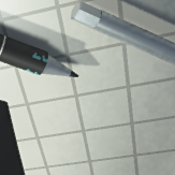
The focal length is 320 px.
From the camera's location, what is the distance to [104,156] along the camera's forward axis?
220mm

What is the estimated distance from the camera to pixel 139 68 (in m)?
0.181

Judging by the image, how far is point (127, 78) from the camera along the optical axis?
0.603 ft

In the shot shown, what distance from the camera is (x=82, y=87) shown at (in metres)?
0.183

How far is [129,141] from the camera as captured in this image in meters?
0.214
